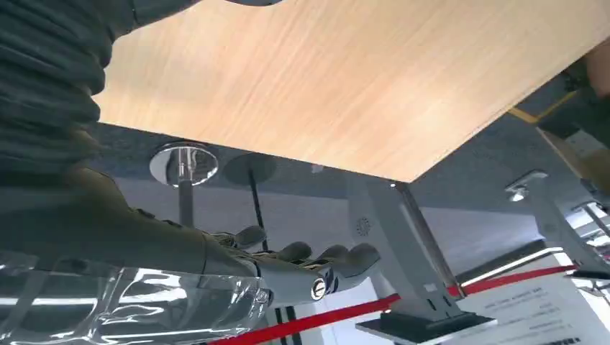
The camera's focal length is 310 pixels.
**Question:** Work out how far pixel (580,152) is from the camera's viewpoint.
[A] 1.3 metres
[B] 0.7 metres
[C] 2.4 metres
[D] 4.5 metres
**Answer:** C

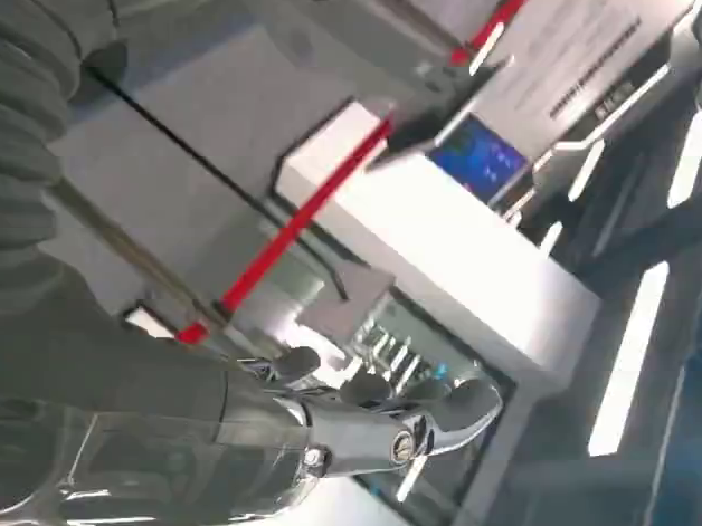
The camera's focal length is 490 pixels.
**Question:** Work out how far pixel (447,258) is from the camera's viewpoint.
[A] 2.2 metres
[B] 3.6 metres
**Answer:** B

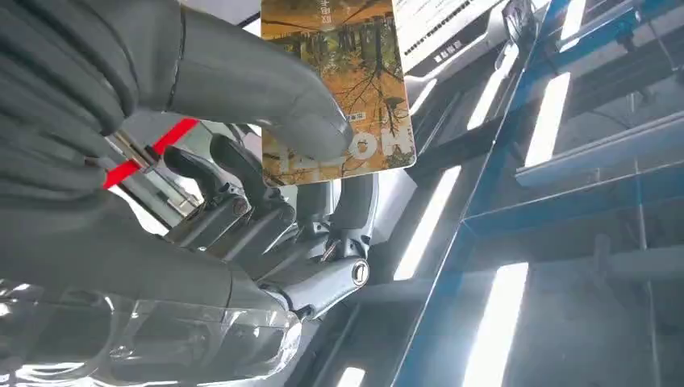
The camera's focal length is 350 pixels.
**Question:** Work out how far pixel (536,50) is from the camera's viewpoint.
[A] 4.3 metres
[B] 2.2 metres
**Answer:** A

